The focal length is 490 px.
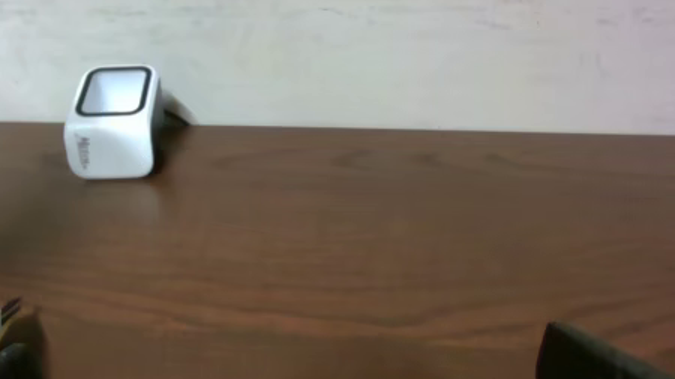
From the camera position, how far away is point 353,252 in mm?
391

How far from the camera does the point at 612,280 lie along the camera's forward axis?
1.245ft

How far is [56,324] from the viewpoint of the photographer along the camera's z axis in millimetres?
307

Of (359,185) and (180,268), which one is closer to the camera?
(180,268)

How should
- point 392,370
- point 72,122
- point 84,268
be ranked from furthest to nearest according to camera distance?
point 72,122
point 84,268
point 392,370

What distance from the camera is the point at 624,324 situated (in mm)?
340

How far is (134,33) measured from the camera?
21.24 inches

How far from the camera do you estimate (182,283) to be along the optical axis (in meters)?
0.349

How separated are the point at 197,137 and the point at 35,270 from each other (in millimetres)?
262

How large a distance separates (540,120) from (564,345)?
565 mm

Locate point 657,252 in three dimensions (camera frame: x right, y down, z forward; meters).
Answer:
(0.250, 0.050, 0.413)

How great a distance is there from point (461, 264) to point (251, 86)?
1.076 ft

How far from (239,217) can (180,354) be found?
0.155 metres

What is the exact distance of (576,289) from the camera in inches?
14.45

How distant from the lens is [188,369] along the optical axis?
28.4cm

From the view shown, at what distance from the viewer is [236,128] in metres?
0.597

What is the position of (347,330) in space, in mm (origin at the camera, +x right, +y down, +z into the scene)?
(6, 93, 320)

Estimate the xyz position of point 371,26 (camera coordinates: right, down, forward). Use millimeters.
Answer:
(35, -178, 542)

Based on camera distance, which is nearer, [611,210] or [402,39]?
[611,210]

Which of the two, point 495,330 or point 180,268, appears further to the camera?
point 180,268

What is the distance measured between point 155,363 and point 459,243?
251mm

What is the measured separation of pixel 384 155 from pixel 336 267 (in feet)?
0.660

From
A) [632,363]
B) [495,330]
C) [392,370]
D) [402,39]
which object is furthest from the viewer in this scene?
[402,39]
